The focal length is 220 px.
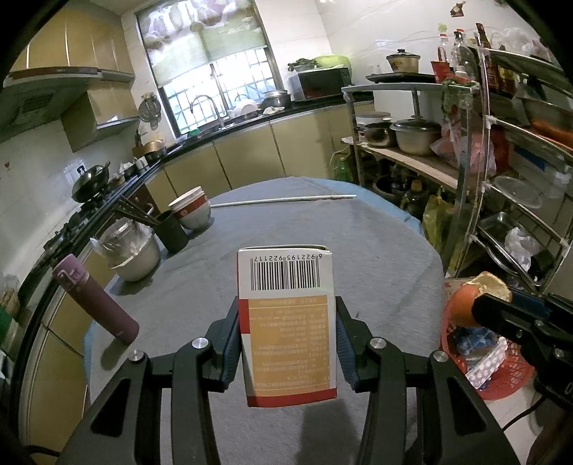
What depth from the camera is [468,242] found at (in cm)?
53.8

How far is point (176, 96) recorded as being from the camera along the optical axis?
64.24 inches

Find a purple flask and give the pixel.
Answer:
(96, 298)

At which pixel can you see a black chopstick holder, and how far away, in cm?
(172, 230), 54.6 cm

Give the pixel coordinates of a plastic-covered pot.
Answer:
(132,250)

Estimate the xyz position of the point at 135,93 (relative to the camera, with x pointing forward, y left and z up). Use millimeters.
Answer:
(1343, 1437, 1453)

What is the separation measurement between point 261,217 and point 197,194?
198 mm

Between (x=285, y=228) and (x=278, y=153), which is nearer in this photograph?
(x=285, y=228)

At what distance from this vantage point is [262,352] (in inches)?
3.60

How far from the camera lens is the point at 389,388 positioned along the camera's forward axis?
0.179 feet

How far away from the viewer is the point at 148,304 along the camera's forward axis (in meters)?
0.43

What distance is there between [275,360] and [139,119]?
7.697 ft

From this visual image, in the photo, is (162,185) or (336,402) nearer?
(336,402)

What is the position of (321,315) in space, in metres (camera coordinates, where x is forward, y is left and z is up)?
(0.099, -0.017, -0.033)

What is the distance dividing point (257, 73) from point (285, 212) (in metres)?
2.03

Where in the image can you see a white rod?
(283, 199)

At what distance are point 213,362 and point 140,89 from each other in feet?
7.90

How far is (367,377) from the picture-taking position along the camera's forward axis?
6.5cm

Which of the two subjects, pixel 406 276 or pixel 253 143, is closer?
pixel 406 276

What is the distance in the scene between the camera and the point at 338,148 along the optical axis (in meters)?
1.58

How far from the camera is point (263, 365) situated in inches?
3.53

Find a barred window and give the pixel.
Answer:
[222,86]

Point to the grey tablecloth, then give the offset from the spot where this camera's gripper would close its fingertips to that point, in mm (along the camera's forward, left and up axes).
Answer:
[322, 229], offset (346, -80, 70)
